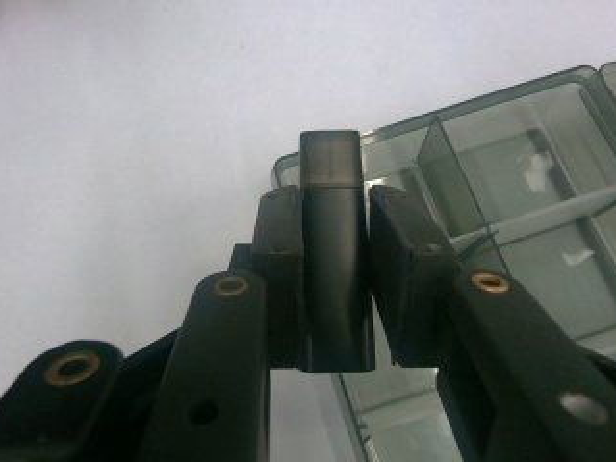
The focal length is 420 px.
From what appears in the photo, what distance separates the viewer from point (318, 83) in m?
0.212

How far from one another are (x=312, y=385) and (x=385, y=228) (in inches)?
4.02

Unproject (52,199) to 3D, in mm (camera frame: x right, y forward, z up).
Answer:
(-124, 201, 15)

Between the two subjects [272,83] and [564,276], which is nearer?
[564,276]

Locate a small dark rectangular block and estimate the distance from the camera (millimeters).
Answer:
[333,260], 98 millimeters

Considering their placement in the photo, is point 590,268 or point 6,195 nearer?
point 590,268

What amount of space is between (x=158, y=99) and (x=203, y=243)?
83 millimetres

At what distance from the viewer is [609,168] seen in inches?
7.35

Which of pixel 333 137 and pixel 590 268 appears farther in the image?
pixel 590 268

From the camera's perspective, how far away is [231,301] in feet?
0.232

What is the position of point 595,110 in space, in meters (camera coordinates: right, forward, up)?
(0.112, 0.162, 0.047)

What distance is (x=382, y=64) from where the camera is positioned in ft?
0.698

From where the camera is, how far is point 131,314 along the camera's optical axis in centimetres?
18.2

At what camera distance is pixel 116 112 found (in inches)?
8.42

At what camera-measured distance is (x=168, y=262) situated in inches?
7.41

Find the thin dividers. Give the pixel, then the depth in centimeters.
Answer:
[451,178], 16.0 centimeters

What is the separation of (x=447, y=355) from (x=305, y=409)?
10.6cm

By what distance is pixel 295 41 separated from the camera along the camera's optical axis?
0.725 ft

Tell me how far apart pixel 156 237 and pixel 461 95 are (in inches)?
6.31
